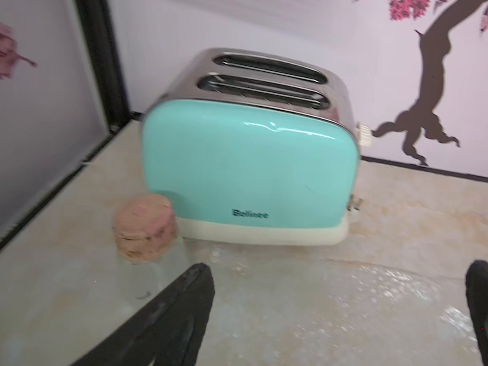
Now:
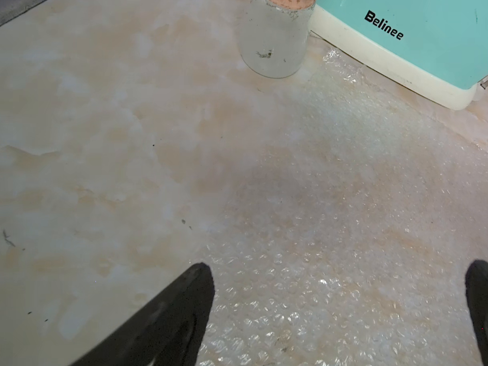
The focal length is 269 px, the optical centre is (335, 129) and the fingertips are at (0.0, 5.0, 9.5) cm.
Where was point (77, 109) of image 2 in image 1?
out of view
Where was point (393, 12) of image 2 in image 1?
[252, 204]
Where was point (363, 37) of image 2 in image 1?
[238, 226]
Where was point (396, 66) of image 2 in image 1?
[275, 234]
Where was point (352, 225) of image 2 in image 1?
out of view
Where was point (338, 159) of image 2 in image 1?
[239, 356]
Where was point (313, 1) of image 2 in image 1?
[174, 239]
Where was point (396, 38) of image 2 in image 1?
[264, 217]
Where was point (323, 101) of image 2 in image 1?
[216, 301]
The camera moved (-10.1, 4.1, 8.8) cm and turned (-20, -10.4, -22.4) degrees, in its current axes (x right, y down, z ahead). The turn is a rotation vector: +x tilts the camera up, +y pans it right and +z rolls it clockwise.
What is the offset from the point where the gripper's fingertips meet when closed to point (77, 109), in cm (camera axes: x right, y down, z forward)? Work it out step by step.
Same point in image 1: out of view, so can't triangulate
Depth by eye ≈ 19.6 cm
Right of the camera ≈ -18.9 cm
Down from the camera ≈ -1.3 cm
From the fingertips = (right, down, depth) − fingertips = (-18.9, -1.3, 19.6) − (0.0, 5.0, 9.5) = (-18.9, -6.3, 10.1) cm
Would the fingertips close on that exact spot? no
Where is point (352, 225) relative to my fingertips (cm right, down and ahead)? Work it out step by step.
Same point in image 1: out of view, so can't triangulate
Depth by eye ≈ 23.1 cm
Right of the camera ≈ 1.5 cm
Down from the camera ≈ 7.8 cm
From the fingertips = (right, down, depth) − fingertips = (1.5, 7.8, 23.1) − (0.0, 5.0, 9.5) = (1.5, 2.8, 13.6) cm
Would the fingertips close on that exact spot? no
